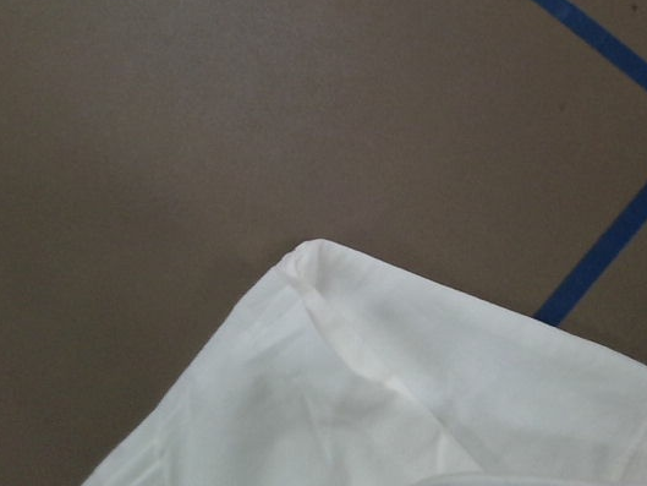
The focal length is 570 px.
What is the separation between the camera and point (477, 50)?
0.800 ft

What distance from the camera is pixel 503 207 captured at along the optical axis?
0.23 m

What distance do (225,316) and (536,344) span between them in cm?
12.7

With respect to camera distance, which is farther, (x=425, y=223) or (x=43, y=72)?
(x=43, y=72)

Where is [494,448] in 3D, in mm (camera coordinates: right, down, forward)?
(67, 80, 219)

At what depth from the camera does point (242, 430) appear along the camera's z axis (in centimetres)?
22.8

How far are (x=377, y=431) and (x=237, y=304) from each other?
0.248 ft

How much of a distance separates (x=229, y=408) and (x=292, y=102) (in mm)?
131

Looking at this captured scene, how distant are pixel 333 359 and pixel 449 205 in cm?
8.0

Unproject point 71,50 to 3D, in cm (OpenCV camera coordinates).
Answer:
(-11.4, -8.7, 25.9)

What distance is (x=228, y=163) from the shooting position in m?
0.25

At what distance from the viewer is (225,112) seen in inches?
9.84

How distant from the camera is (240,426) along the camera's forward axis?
0.23m

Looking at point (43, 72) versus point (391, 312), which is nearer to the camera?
point (391, 312)

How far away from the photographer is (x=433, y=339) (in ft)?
0.74

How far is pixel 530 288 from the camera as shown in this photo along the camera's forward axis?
9.09 inches

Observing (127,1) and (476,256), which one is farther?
(127,1)

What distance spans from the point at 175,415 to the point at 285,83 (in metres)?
0.15

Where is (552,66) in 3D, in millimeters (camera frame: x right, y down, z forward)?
(99, -77, 240)

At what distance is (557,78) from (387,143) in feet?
0.26

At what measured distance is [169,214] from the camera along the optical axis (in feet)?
0.81
